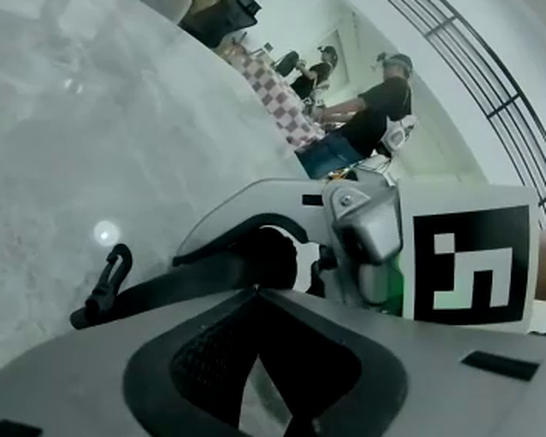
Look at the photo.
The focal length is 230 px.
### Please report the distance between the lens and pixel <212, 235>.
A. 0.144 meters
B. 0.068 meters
A

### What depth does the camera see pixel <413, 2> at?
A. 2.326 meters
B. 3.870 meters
A

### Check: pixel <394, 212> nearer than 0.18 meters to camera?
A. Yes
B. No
A

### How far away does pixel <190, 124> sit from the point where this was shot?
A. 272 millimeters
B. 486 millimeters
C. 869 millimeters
A

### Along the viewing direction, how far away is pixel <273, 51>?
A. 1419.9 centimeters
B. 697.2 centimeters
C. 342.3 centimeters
C

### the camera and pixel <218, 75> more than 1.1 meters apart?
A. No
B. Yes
A

